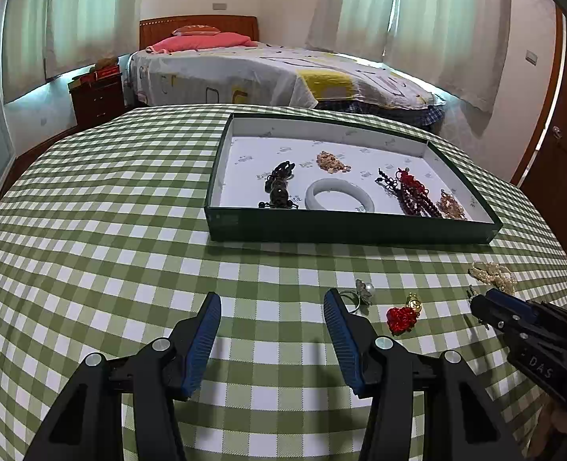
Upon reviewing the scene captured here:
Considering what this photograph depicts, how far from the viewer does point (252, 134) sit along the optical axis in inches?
12.85

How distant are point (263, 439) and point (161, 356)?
80mm

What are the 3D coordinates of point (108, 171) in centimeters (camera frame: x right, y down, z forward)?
(-22.3, -7.7, 24.6)

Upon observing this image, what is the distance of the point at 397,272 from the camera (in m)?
0.186

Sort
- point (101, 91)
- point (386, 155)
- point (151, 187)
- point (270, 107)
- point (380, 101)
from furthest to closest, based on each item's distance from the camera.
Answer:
point (101, 91)
point (380, 101)
point (270, 107)
point (386, 155)
point (151, 187)

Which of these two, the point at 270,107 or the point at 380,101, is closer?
the point at 270,107

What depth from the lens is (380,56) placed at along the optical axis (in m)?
1.427

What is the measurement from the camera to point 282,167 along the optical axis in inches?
9.52

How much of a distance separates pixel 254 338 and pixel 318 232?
0.093 meters

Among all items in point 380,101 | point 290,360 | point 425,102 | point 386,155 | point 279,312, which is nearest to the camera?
point 290,360

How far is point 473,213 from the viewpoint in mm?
258

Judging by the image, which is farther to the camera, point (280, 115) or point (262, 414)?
point (280, 115)

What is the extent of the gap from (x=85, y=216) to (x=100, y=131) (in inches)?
10.86

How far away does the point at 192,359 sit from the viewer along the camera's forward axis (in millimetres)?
70

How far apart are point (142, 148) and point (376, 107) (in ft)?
2.689

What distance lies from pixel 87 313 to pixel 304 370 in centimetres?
15.3

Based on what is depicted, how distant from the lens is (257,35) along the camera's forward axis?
7.030 ft

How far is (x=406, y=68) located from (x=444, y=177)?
5.222 ft

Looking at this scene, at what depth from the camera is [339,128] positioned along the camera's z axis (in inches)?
13.12

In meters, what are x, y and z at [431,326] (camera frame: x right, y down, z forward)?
(0.114, 0.072, 0.151)

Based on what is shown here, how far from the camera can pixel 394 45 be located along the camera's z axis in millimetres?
1264

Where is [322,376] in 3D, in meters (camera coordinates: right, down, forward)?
(0.024, 0.085, 0.123)

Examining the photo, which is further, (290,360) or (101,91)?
(101,91)
